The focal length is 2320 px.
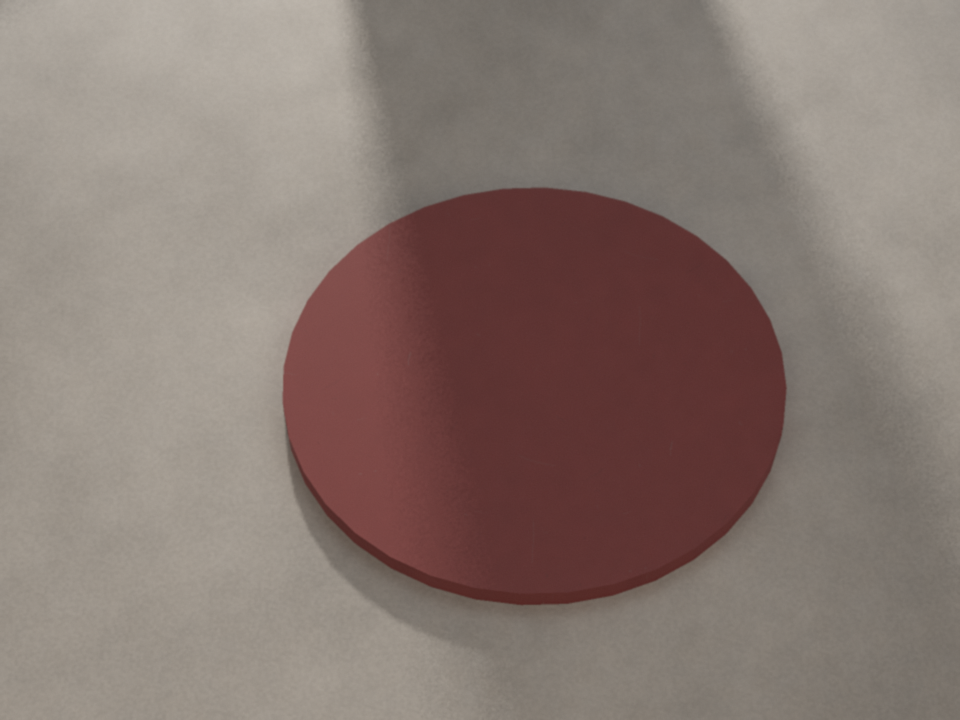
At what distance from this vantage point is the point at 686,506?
422mm

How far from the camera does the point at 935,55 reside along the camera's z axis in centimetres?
49.5

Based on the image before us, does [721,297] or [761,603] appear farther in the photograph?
[721,297]

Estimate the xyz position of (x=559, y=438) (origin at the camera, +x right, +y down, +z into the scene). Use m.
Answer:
(0.015, 0.015, 0.431)

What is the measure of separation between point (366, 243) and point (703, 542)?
0.09m

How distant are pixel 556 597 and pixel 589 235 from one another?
0.08 metres

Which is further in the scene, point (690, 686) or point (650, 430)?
point (650, 430)

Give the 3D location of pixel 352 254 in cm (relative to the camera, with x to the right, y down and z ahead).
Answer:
(-2.5, -2.1, 45.8)

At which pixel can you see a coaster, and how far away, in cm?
[534, 396], 43.7 cm

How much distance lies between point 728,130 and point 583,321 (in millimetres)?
62

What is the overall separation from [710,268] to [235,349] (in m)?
0.09

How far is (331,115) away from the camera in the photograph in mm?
486

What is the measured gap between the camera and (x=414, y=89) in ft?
1.61

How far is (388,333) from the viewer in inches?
17.56

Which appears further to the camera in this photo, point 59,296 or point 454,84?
point 454,84

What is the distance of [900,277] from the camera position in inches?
18.04

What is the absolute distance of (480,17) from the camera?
50.3 cm

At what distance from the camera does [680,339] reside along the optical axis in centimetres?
44.4
